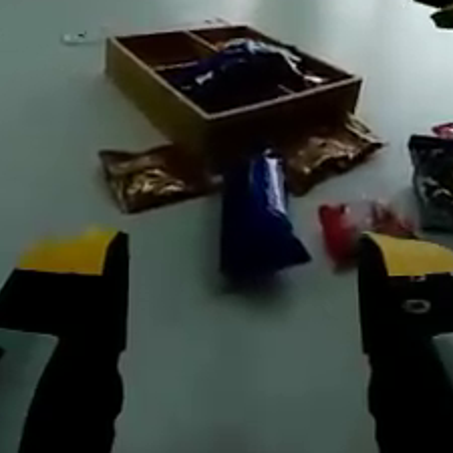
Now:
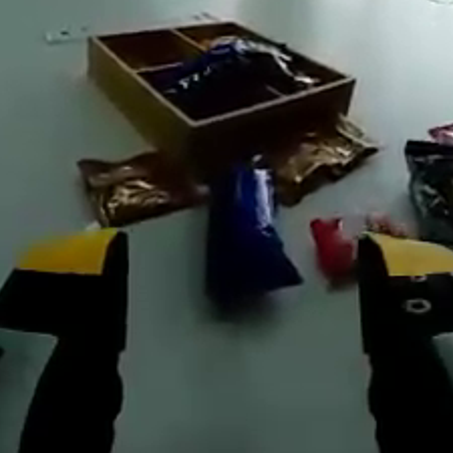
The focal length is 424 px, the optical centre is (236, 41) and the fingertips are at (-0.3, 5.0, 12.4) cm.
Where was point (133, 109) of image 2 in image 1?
[150, 106]
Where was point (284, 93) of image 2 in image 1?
[294, 91]
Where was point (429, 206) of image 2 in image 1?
[432, 196]
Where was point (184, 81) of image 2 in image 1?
[199, 79]
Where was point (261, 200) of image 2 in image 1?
[272, 183]
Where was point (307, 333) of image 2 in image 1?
[314, 312]
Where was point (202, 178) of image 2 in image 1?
[216, 168]
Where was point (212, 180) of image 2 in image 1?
[225, 170]
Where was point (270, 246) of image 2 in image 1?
[281, 228]
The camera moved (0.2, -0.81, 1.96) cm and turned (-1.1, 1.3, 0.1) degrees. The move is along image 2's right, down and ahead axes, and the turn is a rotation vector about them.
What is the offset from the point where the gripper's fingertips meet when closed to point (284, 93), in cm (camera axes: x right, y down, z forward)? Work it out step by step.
Match in image 1: (294, 91)
Lens distortion: too large to triangulate
Estimated depth ≈ 38.6 cm
Right of the camera = (x - centre x) * depth / focal length = (284 - 236) * 38.6 / 424 = 4.4 cm
Down from the camera = (y - centre y) * depth / focal length = (93 - 41) * 38.6 / 424 = 4.7 cm
Offset = (right, down, depth) - fingertips = (4.4, 4.7, 38.6) - (-0.3, 5.0, 12.4) = (4.7, -0.3, 26.2) cm
If I closed now, would that point be between the fingertips? no
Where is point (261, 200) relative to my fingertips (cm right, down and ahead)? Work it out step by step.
Match in image 1: (272, 183)
Lens distortion: too large to triangulate
Estimated depth ≈ 23.1 cm
Right of the camera ≈ 1.4 cm
Down from the camera ≈ 9.1 cm
Offset = (right, down, depth) - fingertips = (1.4, 9.1, 23.1) - (-0.3, 5.0, 12.4) = (1.7, 4.1, 10.7) cm
If I closed now, would that point be between the fingertips? no
